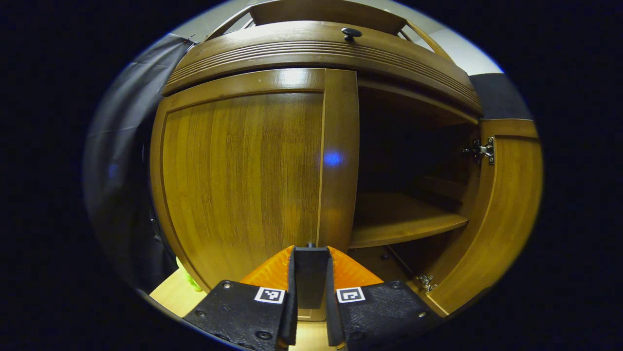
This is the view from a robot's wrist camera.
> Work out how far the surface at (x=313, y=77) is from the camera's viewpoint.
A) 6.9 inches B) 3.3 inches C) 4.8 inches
C)
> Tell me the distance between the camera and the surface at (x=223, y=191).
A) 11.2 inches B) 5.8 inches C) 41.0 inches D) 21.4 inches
B)
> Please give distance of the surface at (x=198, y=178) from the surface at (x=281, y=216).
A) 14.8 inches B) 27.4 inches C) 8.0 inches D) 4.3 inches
D)
